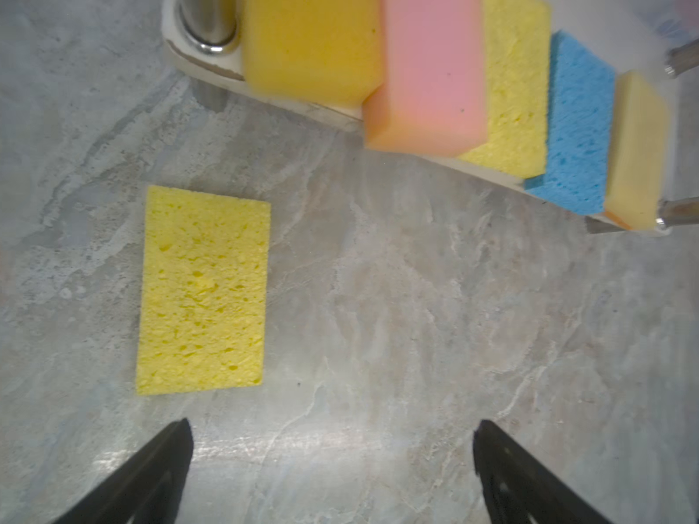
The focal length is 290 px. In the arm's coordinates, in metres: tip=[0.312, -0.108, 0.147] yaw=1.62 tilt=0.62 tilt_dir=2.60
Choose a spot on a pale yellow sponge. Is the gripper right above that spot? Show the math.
Pale yellow sponge: at (640, 108)
Going straight down, the gripper lands at: (265, 352)
Gap right in the image ~ 0.318 m
Gap up in the image ~ 0.190 m
Image right, in the arm's axes = (cos(yaw), sin(yaw)) = (cos(1.62), sin(1.62)) = (-0.049, 0.999)
Image up, in the arm's axes = (-sin(yaw), cos(yaw)) = (-0.999, -0.049)
Move = gap right * image right + gap up * image up = 0.318 * (-0.049, 0.999) + 0.190 * (-0.999, -0.049) = (-0.205, 0.308) m
New position = tip + move = (0.312, -0.108) + (-0.205, 0.308) = (0.107, 0.200) m
Length of the move = sqrt((-0.205)**2 + 0.308**2) = 0.370 m
Lined up (within 0.02 m)? 0.370 >= 0.02, so no
